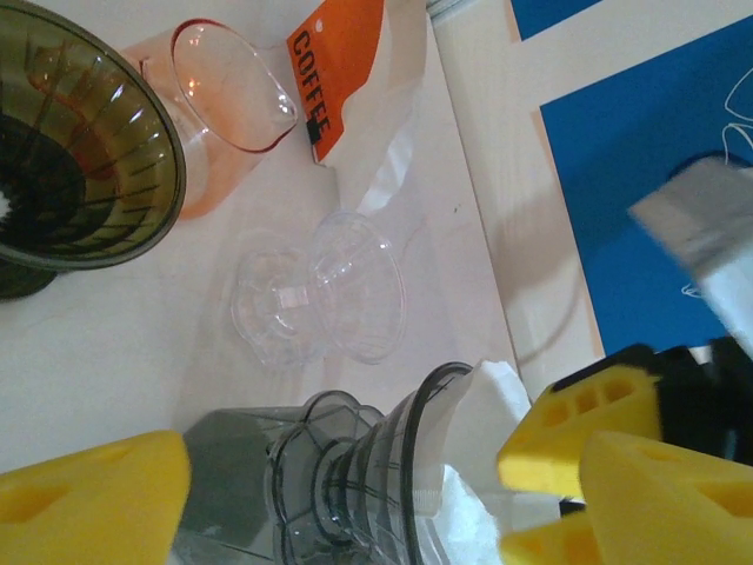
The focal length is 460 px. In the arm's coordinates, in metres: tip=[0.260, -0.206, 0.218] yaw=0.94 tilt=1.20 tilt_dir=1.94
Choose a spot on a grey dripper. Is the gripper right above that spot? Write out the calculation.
Grey dripper: at (341, 494)
Going straight down, the gripper lands at: (10, 484)
Gap right in the picture ≈ 0.089 m
Gap up in the picture ≈ -0.005 m
Picture right, in the arm's axes = (cos(yaw), sin(yaw)) = (cos(0.94), sin(0.94)) = (0.590, 0.808)
Picture up, in the arm's axes = (-sin(yaw), cos(yaw)) = (-0.808, 0.590)
Move = gap right * picture right + gap up * picture up = 0.089 * (0.590, 0.808) + (-0.005) * (-0.808, 0.590) = (0.057, 0.069) m
Target = tip + move = (0.260, -0.206) + (0.057, 0.069) = (0.317, -0.137) m
Length of the move = sqrt(0.057^2 + 0.069^2) = 0.089 m
Lined up (within 0.02 m)? 0.089 >= 0.02, so no
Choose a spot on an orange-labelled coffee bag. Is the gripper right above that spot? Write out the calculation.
Orange-labelled coffee bag: at (335, 65)
Going straight down, the gripper lands at: (10, 484)
Gap right in the picture ≈ 0.118 m
Gap up in the picture ≈ 0.333 m
Picture right, in the arm's axes = (cos(yaw), sin(yaw)) = (cos(0.94), sin(0.94)) = (0.590, 0.808)
Picture up, in the arm's axes = (-sin(yaw), cos(yaw)) = (-0.808, 0.590)
Move = gap right * picture right + gap up * picture up = 0.118 * (0.590, 0.808) + 0.333 * (-0.808, 0.590) = (-0.199, 0.292) m
Target = tip + move = (0.260, -0.206) + (-0.199, 0.292) = (0.061, 0.086) m
Length of the move = sqrt((-0.199)^2 + 0.292^2) = 0.353 m
Lined up (within 0.02 m)? 0.353 >= 0.02, so no
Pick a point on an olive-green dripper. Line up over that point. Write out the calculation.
Olive-green dripper: at (71, 153)
Going straight down, the gripper lands at: (10, 484)
Gap right in the picture ≈ -0.032 m, after correcting for the viewing angle (in raw pixels, the point is right of the landing spot)
Gap up in the picture ≈ 0.142 m
Picture right, in the arm's axes = (cos(yaw), sin(yaw)) = (cos(0.94), sin(0.94)) = (0.590, 0.808)
Picture up, in the arm's axes = (-sin(yaw), cos(yaw)) = (-0.808, 0.590)
Move = gap right * picture right + gap up * picture up = -0.032 * (0.590, 0.808) + 0.142 * (-0.808, 0.590) = (-0.134, 0.058) m
Target = tip + move = (0.260, -0.206) + (-0.134, 0.058) = (0.126, -0.148) m
Length of the move = sqrt((-0.134)^2 + 0.058^2) = 0.146 m
Already lined up (within 0.02 m)? 0.146 >= 0.02, so no
